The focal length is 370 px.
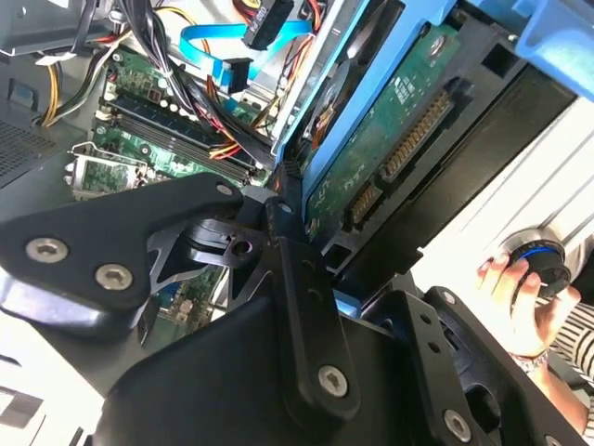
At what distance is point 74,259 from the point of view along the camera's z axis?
65 mm

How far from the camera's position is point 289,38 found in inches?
9.68

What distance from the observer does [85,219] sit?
0.075 metres

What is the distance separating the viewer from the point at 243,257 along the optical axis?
0.108m

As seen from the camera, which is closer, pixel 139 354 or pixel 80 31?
pixel 139 354

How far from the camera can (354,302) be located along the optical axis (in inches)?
4.53

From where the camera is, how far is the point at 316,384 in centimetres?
6.1

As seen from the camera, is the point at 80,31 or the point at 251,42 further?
the point at 80,31

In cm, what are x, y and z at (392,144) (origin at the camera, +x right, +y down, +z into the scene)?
(2.6, -2.1, 9.9)

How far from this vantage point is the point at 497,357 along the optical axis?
0.095 meters

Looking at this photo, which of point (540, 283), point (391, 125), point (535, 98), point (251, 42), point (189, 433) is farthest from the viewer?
point (540, 283)

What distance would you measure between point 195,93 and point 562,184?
390mm

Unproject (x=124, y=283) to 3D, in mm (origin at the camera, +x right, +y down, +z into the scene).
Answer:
(-31, 11, 66)

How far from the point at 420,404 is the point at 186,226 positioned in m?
0.066

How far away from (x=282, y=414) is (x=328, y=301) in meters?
0.027

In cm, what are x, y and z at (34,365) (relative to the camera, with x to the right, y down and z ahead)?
(-4.5, 2.5, 6.4)

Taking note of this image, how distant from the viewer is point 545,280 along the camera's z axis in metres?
0.398

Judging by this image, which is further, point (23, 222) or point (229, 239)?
point (229, 239)

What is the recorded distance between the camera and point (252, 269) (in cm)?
11.0

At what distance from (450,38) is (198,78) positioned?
29.0 cm

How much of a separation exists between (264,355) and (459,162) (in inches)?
2.54

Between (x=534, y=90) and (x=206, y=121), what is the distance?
10.16 inches

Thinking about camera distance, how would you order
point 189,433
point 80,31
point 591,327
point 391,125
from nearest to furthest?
point 189,433 → point 391,125 → point 80,31 → point 591,327
